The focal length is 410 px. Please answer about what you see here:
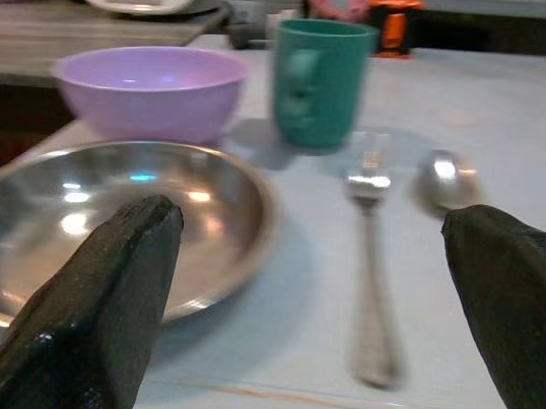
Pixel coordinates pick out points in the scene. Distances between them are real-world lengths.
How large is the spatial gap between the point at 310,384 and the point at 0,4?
1.082 metres

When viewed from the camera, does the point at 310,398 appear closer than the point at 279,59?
Yes

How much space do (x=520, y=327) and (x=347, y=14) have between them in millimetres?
723

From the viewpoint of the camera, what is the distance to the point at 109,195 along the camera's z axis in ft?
0.813

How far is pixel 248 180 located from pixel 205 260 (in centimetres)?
5.3

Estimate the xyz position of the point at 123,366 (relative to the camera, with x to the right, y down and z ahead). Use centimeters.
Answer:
(-2.5, 2.7, 6.8)

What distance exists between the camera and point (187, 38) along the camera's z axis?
70.5cm

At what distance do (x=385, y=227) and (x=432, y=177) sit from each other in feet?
0.218

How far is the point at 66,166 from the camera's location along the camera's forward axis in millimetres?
240

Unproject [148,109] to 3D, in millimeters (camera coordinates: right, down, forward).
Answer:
(-77, -59, 252)

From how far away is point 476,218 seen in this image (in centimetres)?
8.9

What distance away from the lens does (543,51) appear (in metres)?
0.804

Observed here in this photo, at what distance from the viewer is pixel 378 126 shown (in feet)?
1.320

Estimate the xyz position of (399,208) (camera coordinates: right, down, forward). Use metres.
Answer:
(0.084, 0.003, 0.272)

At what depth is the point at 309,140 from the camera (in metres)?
0.329

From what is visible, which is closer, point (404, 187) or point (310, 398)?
point (310, 398)

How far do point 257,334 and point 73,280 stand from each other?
13.0cm

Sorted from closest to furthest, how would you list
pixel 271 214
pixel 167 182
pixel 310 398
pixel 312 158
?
pixel 310 398, pixel 271 214, pixel 167 182, pixel 312 158

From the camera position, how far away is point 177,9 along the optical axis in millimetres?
789

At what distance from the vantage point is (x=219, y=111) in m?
0.276

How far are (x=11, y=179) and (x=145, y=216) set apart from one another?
7.07 inches

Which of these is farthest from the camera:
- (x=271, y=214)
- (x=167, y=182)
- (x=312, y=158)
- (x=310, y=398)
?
(x=312, y=158)

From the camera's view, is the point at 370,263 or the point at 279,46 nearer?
the point at 370,263
